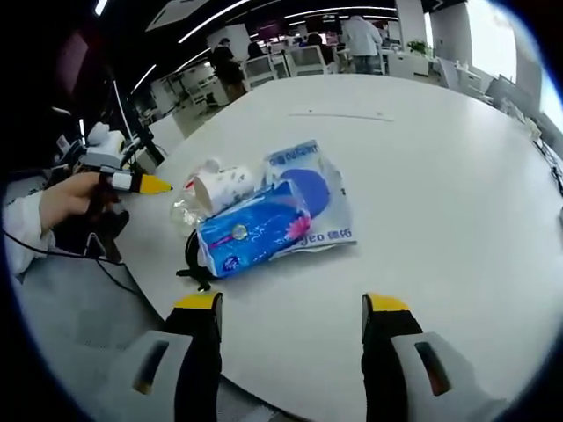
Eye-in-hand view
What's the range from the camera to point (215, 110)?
359.9cm
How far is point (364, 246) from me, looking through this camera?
21.0cm
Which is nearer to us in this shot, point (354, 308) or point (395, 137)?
point (354, 308)
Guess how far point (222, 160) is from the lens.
42.5cm
